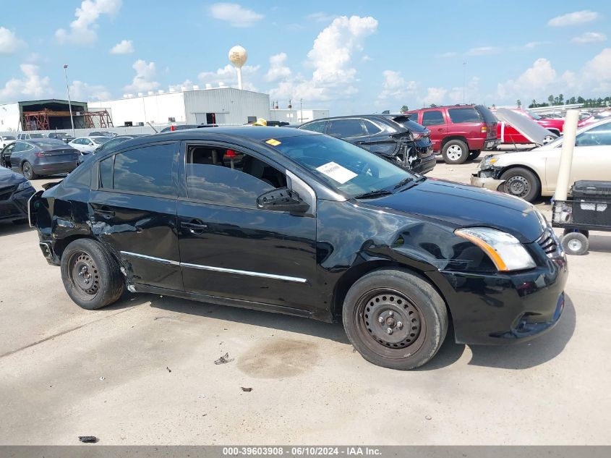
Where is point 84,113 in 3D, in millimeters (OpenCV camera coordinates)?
(-25865, -13440, 57688)

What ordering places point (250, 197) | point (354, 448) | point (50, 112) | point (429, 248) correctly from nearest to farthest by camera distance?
point (354, 448) → point (429, 248) → point (250, 197) → point (50, 112)

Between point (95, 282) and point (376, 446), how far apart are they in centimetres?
333

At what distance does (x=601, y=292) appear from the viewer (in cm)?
472

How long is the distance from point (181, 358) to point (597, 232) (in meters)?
5.97

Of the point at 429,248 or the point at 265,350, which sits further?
the point at 265,350

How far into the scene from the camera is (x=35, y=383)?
3617 millimetres

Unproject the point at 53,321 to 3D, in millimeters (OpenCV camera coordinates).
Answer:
(-2431, 892, 4754)

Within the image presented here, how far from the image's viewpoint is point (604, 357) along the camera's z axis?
137 inches

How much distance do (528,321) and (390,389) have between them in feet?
3.30

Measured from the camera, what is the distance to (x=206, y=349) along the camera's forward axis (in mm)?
3973

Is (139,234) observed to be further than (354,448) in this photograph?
Yes

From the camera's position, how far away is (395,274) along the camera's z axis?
3.32 metres

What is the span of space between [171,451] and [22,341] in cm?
237

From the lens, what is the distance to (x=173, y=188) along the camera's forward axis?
4227mm

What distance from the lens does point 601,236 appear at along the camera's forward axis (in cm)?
670

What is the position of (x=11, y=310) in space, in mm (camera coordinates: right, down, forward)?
(-3045, 845, 5105)

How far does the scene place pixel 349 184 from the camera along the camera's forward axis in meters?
3.87

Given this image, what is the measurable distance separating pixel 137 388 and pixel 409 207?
2300 millimetres

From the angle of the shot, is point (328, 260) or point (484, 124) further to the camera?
point (484, 124)

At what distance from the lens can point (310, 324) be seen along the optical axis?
14.2 feet

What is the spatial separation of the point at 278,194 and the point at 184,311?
187 centimetres

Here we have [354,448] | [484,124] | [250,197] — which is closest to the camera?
[354,448]
